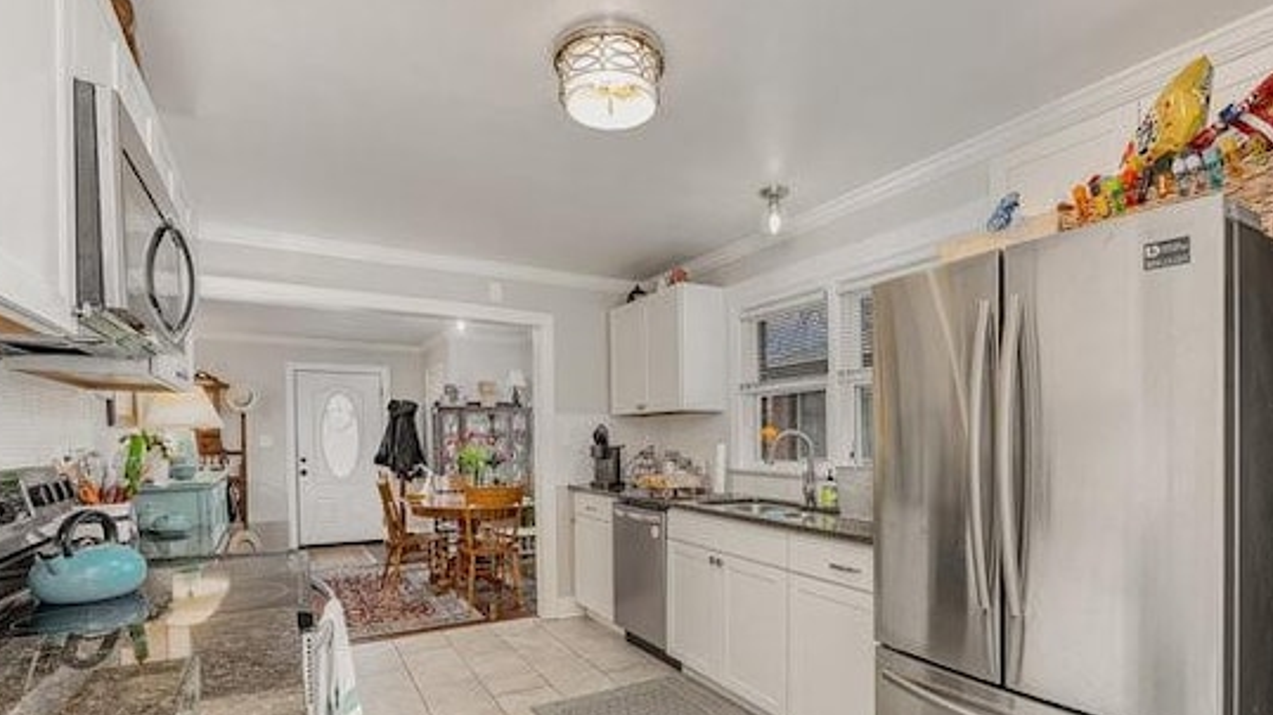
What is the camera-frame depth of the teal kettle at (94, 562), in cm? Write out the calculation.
Edge pixels: (29, 568), (148, 567)
Real size across the view: about 24.8 cm
Size in pixels = sqrt((148 - 29)^2 + (568 - 567)^2) = 119 px
Focal length: about 670 px
Depth = focal length * real size / size in pixels = 670 * 24.8 / 119 = 139.6 cm
